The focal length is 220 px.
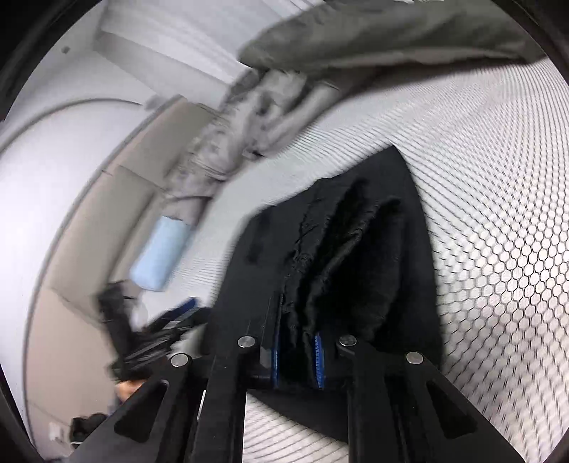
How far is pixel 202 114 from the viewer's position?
1.670 metres

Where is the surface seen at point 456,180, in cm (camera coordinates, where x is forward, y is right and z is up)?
(18.2, 18.2, 6.7)

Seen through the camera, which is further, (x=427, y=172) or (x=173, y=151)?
(x=173, y=151)

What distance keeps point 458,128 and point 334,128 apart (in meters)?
0.316

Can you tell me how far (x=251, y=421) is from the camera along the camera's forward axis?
18.1cm

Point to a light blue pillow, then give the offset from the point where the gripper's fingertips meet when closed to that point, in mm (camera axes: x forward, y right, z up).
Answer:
(160, 253), offset (752, -600, -18)

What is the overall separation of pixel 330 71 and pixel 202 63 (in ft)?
5.388

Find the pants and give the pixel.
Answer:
(341, 256)

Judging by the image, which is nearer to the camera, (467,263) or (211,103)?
(467,263)

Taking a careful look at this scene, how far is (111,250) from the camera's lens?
1.027m

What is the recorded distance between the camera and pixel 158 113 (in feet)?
4.606

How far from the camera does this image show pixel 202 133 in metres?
1.007

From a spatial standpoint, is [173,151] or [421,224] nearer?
[421,224]

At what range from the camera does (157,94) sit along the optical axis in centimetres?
151.1

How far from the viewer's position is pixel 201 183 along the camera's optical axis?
91.2 centimetres

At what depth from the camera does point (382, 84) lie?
399 mm

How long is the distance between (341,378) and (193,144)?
4.027 feet

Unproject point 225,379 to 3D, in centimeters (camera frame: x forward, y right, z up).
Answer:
(5.6, -2.0, -4.3)

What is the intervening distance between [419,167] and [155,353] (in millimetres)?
403
